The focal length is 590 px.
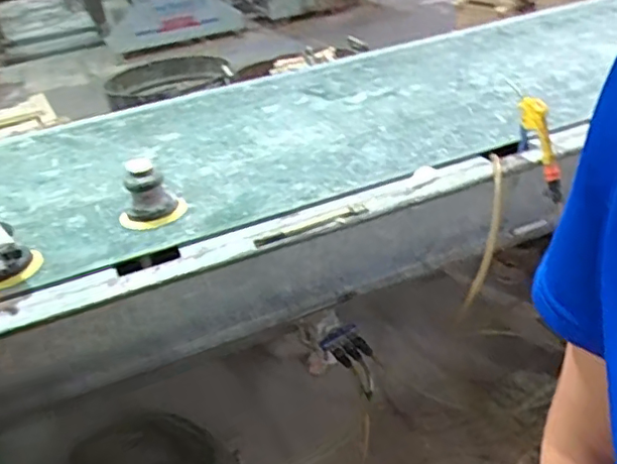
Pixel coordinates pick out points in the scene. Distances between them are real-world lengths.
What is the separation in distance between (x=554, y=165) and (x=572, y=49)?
2.374 ft

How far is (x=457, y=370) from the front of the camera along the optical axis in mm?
1578

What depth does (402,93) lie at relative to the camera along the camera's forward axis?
1.538 m

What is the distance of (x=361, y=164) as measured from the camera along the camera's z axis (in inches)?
47.13

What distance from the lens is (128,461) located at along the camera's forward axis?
4.513ft

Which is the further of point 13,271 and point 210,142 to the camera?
point 210,142

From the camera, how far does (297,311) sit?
1.092m

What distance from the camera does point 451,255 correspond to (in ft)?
3.946

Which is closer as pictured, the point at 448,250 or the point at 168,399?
the point at 448,250

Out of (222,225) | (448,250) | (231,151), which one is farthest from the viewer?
(231,151)

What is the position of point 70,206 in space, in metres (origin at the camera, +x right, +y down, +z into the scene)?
(-0.454, -0.049, 1.130)

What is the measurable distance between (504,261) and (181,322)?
81.6 centimetres

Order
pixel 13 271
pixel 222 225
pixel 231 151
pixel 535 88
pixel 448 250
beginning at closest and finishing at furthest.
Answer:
pixel 13 271 < pixel 222 225 < pixel 448 250 < pixel 231 151 < pixel 535 88

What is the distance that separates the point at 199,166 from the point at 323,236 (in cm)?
39.3

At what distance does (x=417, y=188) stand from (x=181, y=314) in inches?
18.69

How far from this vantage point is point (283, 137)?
4.529 feet

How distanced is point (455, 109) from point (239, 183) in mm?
563

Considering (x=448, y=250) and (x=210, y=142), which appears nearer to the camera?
(x=448, y=250)

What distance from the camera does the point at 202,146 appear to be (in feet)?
4.384

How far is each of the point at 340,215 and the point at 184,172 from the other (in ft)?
1.240

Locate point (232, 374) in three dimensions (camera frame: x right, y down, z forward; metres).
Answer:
(-0.195, 0.366, 1.521)

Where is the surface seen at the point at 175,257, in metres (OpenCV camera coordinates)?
(-0.210, 0.041, 0.941)

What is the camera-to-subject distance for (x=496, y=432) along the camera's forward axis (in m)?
1.370
